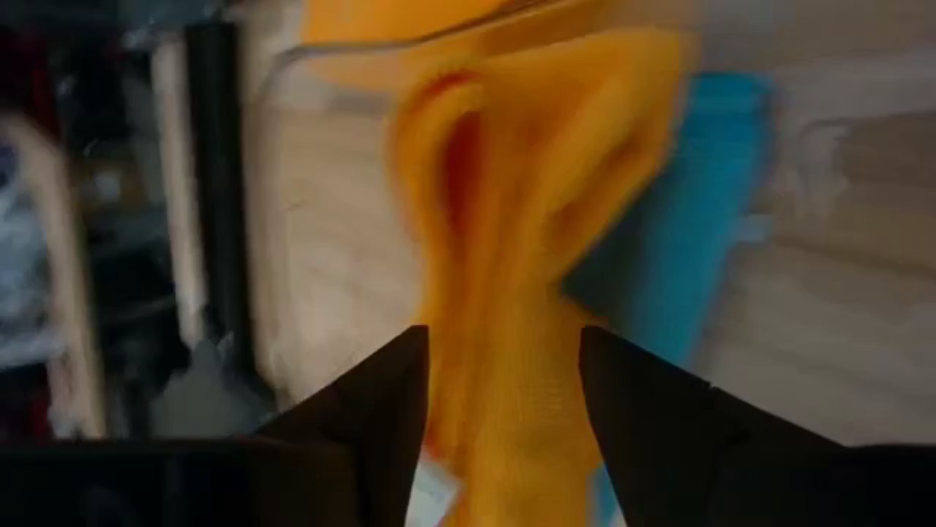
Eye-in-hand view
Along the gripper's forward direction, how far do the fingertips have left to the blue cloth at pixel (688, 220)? 5.5 cm
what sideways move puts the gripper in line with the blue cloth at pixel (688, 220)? 6.1 cm to the right
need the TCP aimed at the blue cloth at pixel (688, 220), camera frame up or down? Up
